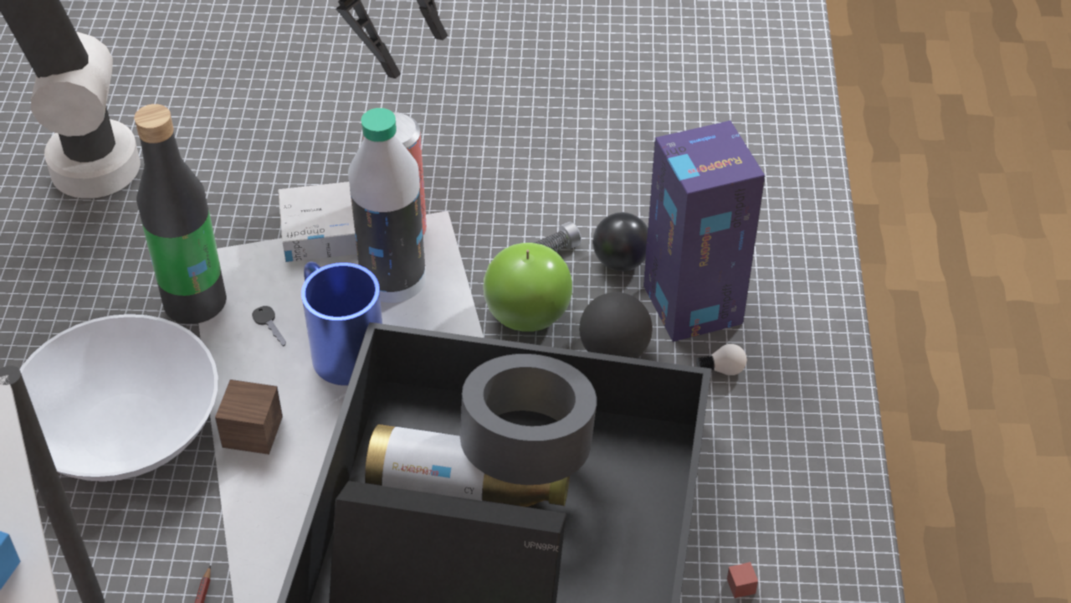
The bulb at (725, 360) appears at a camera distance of 4.7 ft.
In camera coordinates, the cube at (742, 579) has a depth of 4.2 ft.
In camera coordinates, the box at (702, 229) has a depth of 4.5 ft.
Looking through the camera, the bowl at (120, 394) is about 4.7 ft away.
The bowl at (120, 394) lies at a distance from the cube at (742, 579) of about 1.9 ft.
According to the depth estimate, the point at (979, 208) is 9.2 ft from the camera.
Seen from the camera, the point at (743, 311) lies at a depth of 4.9 ft.
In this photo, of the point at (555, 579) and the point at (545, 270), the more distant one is the point at (545, 270).
